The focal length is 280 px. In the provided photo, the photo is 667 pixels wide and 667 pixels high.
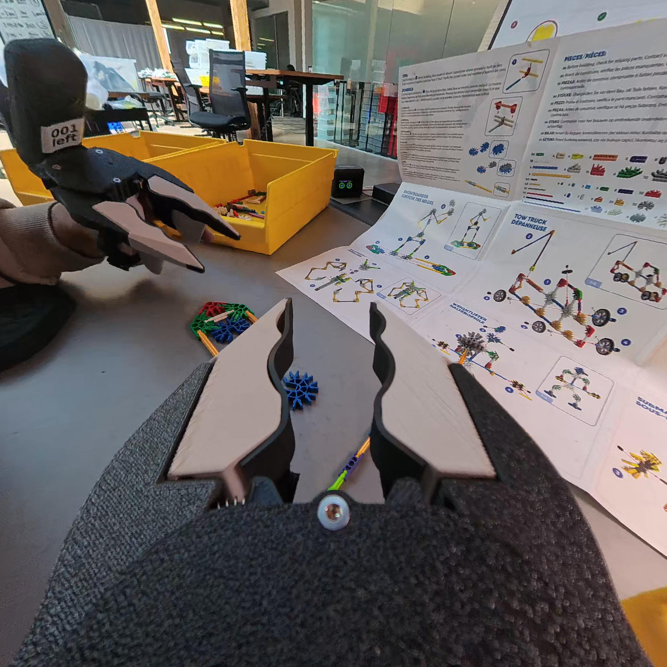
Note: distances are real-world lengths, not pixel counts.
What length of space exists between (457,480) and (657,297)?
0.34m

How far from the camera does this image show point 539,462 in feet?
0.21

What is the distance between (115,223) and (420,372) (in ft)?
0.94

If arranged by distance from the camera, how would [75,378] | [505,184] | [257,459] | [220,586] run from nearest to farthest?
[220,586] → [257,459] → [75,378] → [505,184]

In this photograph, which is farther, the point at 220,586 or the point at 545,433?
the point at 545,433

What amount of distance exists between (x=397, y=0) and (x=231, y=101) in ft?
8.75

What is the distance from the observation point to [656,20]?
0.714 feet

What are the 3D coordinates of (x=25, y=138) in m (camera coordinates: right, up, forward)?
(-0.256, 0.162, 0.232)

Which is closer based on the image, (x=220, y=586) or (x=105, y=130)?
(x=220, y=586)

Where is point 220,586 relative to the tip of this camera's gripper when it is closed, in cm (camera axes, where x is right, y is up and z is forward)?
(-1.7, -5.3, -11.0)

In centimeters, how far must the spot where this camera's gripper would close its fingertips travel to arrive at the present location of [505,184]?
32.6

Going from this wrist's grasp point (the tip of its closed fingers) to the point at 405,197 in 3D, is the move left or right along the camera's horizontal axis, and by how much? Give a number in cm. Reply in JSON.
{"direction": "right", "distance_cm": 11.9}

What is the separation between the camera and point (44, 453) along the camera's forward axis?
0.633ft

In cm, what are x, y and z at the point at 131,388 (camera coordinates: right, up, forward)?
(-17.0, -4.6, 23.6)

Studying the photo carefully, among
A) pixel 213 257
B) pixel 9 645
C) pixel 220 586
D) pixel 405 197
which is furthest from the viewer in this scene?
pixel 405 197

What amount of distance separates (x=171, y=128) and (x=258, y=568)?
236.94 inches

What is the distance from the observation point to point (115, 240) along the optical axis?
0.858 ft

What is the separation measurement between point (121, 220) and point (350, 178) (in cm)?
51.2

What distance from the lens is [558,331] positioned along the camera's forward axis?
310mm

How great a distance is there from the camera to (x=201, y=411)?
76 mm

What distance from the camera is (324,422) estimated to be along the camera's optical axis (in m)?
0.22

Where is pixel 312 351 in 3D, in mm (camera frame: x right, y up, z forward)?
(-21, -18, 278)

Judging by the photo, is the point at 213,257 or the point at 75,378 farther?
the point at 213,257

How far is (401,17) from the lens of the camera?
3626 millimetres

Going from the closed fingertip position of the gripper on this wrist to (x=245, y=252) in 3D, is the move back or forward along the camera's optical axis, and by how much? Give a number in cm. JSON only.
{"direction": "forward", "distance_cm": 28.0}

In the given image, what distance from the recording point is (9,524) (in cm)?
16.2

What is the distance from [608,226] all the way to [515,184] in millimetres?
107
